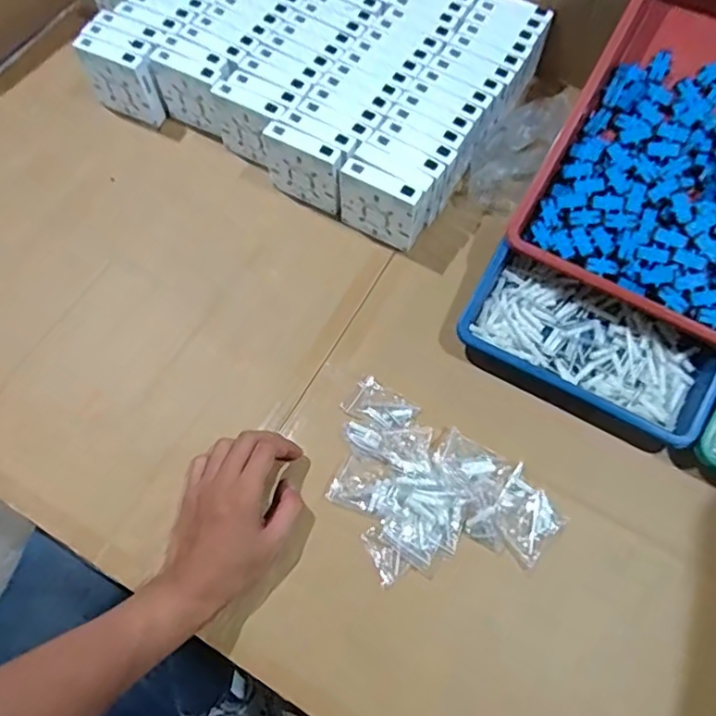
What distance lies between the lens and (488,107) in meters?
0.616

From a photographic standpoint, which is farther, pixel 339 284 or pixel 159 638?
pixel 339 284

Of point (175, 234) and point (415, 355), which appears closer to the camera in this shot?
point (415, 355)

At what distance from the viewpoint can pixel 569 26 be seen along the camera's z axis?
0.671 meters

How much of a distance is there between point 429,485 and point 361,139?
1.182 feet

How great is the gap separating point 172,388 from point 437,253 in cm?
32.4

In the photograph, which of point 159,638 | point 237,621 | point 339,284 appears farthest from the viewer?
point 339,284

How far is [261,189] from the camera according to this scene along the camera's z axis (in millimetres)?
692

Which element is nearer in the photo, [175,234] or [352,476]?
[352,476]

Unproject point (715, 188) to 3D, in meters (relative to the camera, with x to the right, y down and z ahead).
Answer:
(0.339, -0.161, 0.538)

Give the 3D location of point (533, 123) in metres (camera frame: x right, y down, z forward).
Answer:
(0.203, -0.271, 0.656)

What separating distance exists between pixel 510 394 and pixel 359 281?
0.660ft

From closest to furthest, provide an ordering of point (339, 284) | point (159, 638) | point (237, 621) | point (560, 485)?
1. point (159, 638)
2. point (237, 621)
3. point (560, 485)
4. point (339, 284)

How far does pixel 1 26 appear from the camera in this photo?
792mm

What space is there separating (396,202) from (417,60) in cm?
19.3

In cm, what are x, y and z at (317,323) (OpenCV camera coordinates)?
(-4.3, -3.7, 60.0)

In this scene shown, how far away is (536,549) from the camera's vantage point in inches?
19.78

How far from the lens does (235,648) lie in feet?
1.558

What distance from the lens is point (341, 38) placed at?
0.657 metres

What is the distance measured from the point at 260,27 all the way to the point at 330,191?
226mm

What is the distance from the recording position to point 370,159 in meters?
0.587

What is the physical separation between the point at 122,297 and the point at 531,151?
0.480 meters

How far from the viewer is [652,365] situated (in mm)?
555
